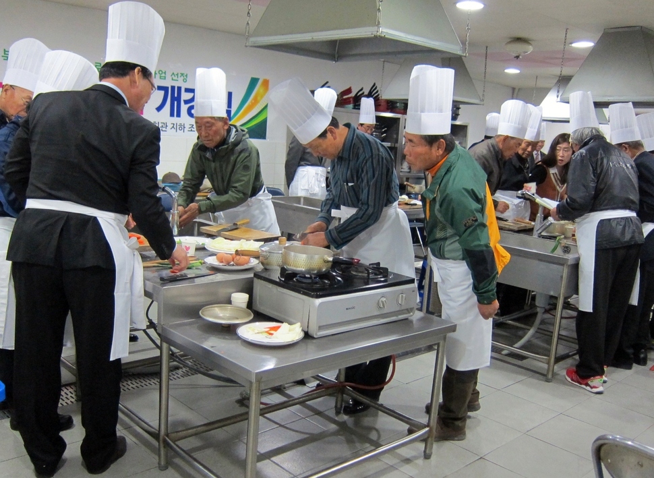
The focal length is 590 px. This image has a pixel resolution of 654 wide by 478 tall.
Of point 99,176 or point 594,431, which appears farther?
point 594,431

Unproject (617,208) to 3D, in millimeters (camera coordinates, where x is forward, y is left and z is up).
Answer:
(3418, -1675, 175)

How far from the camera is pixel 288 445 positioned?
8.32 ft

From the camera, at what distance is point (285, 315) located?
2045 mm

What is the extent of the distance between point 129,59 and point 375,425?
1.89m

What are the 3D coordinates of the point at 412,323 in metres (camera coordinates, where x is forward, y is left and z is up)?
(2.22, -0.32, -0.32)

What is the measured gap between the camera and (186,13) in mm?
5434

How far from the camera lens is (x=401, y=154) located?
7953mm

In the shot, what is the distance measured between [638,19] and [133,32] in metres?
3.98

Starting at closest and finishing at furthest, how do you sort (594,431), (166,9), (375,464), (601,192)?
(375,464), (594,431), (601,192), (166,9)

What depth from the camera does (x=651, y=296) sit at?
388cm

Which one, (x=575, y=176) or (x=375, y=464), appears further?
(x=575, y=176)

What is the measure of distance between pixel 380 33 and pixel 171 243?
1.03 m

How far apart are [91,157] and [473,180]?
4.57 feet

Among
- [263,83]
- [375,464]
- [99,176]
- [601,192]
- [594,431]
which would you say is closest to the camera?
[99,176]

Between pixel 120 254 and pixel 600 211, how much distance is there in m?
2.69

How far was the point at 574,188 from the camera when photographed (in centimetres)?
341

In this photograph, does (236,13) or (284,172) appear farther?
(284,172)

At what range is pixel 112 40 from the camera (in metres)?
2.02

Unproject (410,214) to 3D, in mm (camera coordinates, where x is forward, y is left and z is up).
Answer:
(4871, -689, 199)

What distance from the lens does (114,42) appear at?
6.61ft

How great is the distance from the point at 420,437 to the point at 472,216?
928mm

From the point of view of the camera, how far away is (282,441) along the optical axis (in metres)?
2.57
